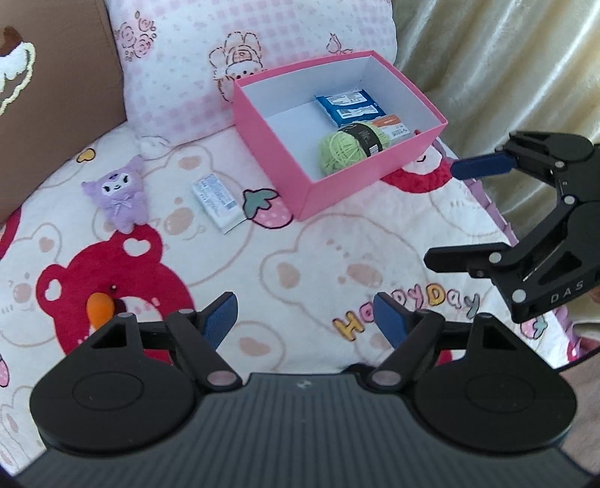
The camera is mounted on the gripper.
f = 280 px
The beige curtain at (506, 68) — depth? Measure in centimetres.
47.8 cm

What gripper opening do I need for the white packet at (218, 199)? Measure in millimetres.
44 mm

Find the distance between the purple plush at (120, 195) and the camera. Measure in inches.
13.2 in

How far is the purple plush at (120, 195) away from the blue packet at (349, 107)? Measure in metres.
0.418 m

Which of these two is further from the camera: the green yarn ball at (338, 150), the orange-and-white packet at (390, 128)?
the orange-and-white packet

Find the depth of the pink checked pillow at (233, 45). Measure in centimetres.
37.0 cm

